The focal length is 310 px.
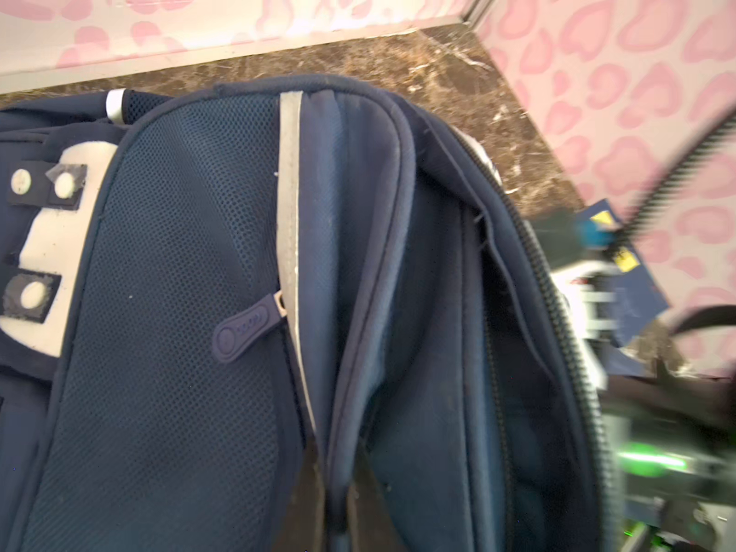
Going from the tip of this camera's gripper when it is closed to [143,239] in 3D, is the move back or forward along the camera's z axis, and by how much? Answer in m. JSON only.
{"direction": "forward", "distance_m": 0.030}

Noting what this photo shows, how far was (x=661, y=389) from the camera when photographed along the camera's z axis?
0.579 feet

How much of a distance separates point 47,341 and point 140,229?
3.10 inches

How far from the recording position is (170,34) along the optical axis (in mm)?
342

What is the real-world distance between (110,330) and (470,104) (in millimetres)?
564

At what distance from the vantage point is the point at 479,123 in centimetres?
51.9

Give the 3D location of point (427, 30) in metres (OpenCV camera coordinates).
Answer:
(0.098, -0.391, 0.540)

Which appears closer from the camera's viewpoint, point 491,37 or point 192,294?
point 192,294

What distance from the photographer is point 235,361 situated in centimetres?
10.5

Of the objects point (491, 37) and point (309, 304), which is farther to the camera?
point (491, 37)

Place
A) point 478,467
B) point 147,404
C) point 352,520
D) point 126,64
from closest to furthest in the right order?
point 352,520
point 478,467
point 147,404
point 126,64

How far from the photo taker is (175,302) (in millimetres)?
116

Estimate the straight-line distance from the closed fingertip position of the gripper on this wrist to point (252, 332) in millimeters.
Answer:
44

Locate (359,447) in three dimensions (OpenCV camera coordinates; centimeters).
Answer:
(-0.3, 4.2, 8.1)

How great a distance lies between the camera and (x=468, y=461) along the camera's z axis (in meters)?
0.086

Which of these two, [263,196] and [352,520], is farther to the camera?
[263,196]

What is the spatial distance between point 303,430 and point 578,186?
69.8cm

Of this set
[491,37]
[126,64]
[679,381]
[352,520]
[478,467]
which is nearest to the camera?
[352,520]

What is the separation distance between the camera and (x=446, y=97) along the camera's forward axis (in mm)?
507

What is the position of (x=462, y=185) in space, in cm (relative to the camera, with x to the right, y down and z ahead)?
(2.7, -2.5, 9.4)

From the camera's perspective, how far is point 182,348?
11.1cm

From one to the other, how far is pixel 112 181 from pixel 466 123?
19.64 inches

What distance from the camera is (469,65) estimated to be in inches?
21.82

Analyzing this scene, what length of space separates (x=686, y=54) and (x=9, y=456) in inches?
30.39

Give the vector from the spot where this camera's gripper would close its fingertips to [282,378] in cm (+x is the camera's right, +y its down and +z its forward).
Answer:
(-1.7, -1.9, 0.7)

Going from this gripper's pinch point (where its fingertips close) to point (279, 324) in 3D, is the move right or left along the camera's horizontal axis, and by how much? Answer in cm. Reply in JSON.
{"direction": "left", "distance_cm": 1.9}

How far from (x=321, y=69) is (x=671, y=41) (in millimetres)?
482
